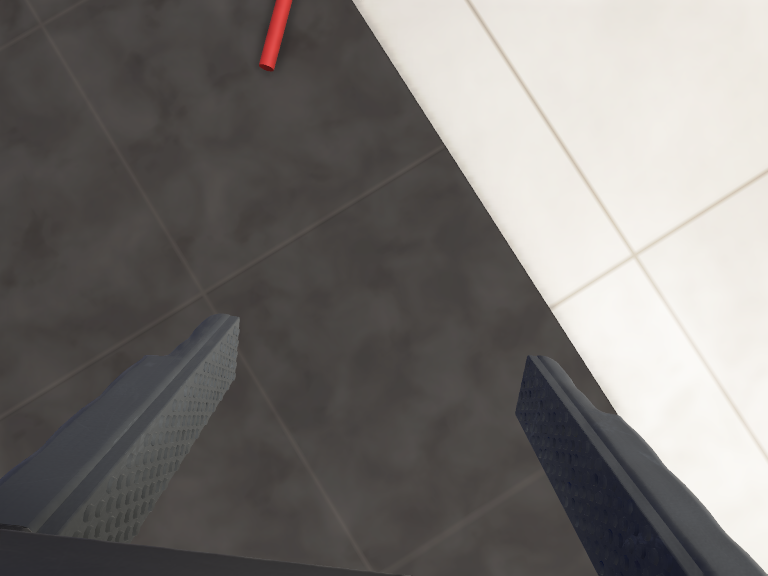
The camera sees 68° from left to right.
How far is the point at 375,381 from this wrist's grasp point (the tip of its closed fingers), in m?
0.227

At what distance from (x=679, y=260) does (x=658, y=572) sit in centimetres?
39.1

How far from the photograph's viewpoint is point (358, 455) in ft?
1.396

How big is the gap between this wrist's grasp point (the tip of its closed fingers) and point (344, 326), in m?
0.228

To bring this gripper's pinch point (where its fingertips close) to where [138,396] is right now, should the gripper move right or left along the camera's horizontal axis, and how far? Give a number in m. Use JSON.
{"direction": "left", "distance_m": 0.056}

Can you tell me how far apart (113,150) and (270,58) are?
142mm

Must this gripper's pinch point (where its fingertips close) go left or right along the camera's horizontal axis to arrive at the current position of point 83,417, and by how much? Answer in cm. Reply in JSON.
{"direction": "left", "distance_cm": 6.2}

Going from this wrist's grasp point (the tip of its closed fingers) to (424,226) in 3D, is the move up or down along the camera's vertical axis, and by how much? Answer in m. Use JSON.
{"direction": "up", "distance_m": 0.076}

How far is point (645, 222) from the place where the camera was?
44.7cm

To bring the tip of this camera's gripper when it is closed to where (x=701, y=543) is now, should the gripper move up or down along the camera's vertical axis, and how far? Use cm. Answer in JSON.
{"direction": "down", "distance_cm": 2.0}

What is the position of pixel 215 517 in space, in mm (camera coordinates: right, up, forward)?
(-126, -171, 422)

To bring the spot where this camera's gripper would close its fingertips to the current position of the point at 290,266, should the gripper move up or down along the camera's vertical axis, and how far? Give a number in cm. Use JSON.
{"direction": "up", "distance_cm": 4.5}

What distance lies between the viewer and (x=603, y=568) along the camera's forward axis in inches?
5.05

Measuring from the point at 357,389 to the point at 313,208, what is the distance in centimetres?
14.3

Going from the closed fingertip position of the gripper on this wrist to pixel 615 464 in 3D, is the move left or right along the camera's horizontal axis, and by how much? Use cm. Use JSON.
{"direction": "right", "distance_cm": 5.6}

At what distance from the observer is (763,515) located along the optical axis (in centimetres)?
43.2

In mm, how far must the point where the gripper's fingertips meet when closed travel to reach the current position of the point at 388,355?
226

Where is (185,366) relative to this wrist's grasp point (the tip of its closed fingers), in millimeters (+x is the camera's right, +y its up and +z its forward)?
(-53, 7, -53)

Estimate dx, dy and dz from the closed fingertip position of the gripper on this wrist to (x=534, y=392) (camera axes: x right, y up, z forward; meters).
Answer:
(0.052, -0.007, -0.015)

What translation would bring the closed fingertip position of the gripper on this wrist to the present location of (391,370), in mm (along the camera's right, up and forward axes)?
(7, -34, 224)
